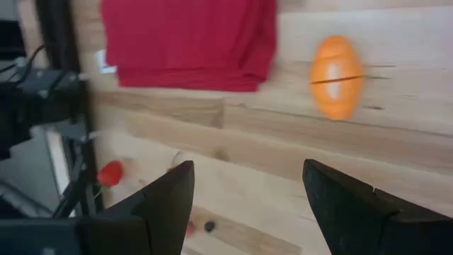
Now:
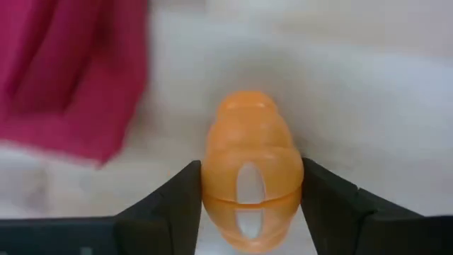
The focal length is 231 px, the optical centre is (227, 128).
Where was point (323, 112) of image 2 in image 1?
[365, 56]
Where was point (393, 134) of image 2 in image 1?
[409, 61]
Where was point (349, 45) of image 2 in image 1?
[375, 19]
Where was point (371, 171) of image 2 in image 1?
[400, 86]
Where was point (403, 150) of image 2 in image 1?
[418, 70]
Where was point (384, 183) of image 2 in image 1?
[410, 91]
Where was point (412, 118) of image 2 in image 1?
[420, 50]
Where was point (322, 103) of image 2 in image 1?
[364, 51]
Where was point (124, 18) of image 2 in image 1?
[262, 28]
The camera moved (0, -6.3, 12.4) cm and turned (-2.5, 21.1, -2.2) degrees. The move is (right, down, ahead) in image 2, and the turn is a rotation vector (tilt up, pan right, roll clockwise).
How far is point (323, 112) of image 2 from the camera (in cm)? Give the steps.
Same point in image 1: (365, 56)
Lens distortion: small
Without the rotation = (365, 56) rotated by (2.5, -21.1, 2.2) degrees = (270, 58)
Parallax in y = 58 − 112 = -54 px
Pixels from centre = 58 − 128 = -70 px
Depth = (focal length × move down − pixels from centre × move ahead) ÷ parallax = (231 × (-6.3) − (-70) × 12.4) ÷ (-54) = (-1455.3 − (-868)) ÷ (-54) = -587.3 ÷ (-54) = 10.9 cm
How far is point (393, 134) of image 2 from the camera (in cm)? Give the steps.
Same point in image 1: (409, 61)
Lens distortion: small
Without the rotation = (409, 61) rotated by (2.5, -21.1, 2.2) degrees = (301, 67)
Parallax in x = 301 − 393 = -92 px
Pixels from centre = 301 − 227 = 74 px
Depth = (focal length × move right − pixels from centre × move ahead) ÷ parallax = (231 × 0 − 74 × 12.4) ÷ (-92) = (0 − 917.6) ÷ (-92) = -917.6 ÷ (-92) = 10.0 cm
